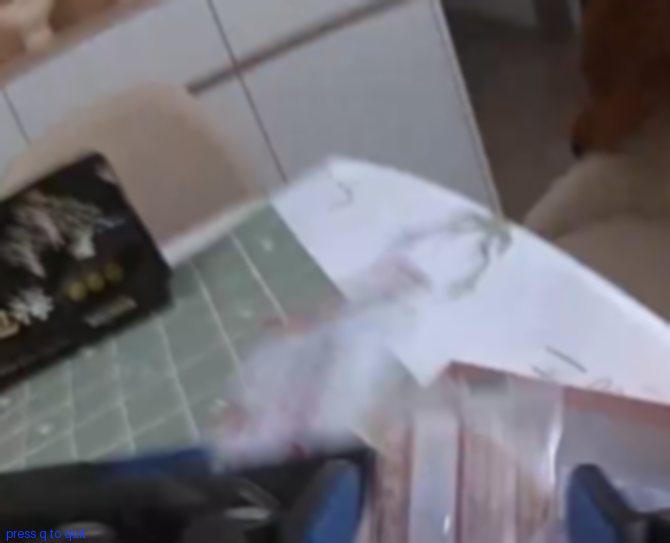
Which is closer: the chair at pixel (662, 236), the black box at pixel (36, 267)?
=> black box
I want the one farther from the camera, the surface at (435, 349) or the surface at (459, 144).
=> surface at (459, 144)
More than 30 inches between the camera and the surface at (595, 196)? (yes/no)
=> Yes
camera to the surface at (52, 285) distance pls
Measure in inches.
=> 26.1
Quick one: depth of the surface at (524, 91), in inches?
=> 106.3
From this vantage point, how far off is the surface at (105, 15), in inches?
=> 54.7
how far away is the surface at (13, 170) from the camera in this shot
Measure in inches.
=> 37.2
